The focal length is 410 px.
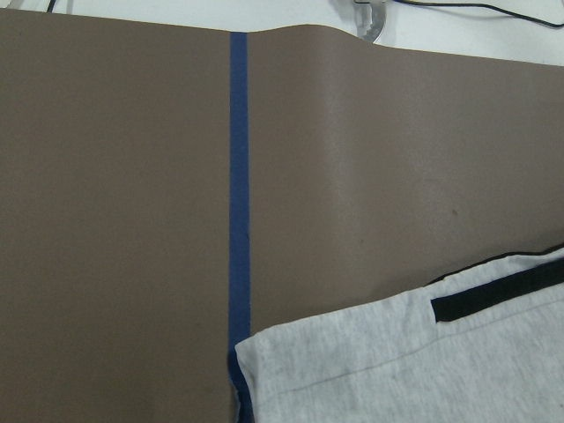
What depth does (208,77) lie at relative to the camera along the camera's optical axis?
23.8cm

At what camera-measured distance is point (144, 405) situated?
0.17 metres

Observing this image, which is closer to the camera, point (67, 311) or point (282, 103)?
point (67, 311)

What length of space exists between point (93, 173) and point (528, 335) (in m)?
0.24

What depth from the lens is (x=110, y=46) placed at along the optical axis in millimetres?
235

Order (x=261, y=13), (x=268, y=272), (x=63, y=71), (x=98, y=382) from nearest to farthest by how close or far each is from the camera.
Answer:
(x=98, y=382) < (x=268, y=272) < (x=63, y=71) < (x=261, y=13)

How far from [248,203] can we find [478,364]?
0.459 feet

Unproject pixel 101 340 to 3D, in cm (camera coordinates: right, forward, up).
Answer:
(-7.8, 17.7, -5.5)

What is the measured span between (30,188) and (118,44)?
0.321 ft

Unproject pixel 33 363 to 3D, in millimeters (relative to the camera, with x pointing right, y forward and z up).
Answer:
(-103, 169, -62)

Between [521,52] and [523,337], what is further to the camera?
[521,52]

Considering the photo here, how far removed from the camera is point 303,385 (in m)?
0.18

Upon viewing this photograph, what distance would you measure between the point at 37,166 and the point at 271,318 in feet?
0.45

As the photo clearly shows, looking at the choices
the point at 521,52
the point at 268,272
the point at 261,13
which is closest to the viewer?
the point at 268,272

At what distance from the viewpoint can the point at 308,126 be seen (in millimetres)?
237

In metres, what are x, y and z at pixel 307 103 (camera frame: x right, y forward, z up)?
(0.015, 0.243, 0.066)

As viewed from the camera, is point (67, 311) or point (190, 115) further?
point (190, 115)

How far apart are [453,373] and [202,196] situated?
0.495 ft

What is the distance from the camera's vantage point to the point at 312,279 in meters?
0.20

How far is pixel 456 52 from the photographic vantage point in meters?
0.43

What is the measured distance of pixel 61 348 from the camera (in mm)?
173

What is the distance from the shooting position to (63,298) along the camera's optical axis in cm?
18.0

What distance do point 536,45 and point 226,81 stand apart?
15.92 inches
